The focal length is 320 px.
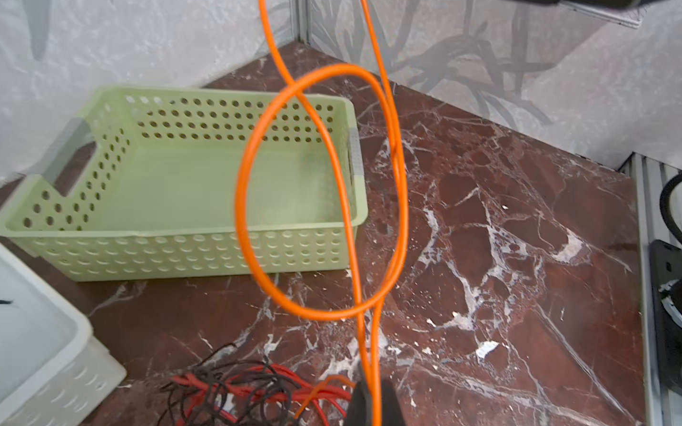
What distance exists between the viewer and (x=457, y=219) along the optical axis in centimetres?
41.1

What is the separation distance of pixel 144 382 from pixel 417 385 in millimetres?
233

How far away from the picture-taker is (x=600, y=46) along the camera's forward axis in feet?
1.562

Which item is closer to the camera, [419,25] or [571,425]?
[571,425]

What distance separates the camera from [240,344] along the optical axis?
306 mm

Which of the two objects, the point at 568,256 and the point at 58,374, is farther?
the point at 568,256

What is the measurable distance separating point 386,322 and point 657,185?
0.523 meters

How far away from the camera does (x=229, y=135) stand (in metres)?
0.461

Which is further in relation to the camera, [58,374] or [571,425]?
[571,425]

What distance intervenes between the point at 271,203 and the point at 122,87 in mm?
210

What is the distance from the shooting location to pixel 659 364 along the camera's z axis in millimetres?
292

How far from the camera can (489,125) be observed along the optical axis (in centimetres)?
55.8

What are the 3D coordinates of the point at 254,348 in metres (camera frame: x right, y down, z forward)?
(-0.077, 0.117, 0.304)

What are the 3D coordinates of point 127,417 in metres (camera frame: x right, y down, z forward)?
(-0.165, 0.151, 0.270)

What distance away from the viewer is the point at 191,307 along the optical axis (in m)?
0.328

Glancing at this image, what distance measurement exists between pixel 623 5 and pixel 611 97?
596 millimetres

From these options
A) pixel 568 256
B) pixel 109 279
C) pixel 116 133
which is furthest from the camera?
pixel 116 133

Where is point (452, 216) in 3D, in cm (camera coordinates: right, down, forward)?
(15.1, 0.4, 41.6)

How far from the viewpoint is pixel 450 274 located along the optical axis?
35.9 centimetres

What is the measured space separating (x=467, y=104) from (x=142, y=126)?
57.4 cm

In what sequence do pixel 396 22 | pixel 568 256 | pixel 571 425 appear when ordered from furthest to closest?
pixel 396 22 → pixel 568 256 → pixel 571 425

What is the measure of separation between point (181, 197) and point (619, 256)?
56.3 centimetres

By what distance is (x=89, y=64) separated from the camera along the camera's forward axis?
1.567 ft
